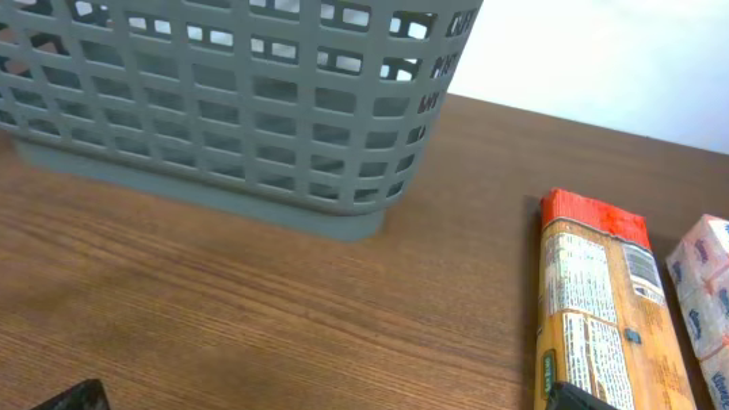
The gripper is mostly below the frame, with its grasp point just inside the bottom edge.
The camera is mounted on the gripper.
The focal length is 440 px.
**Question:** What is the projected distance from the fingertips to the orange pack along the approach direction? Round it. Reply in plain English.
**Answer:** I'd say 14 centimetres.

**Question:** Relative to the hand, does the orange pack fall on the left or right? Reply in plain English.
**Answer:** It's right for the orange pack.

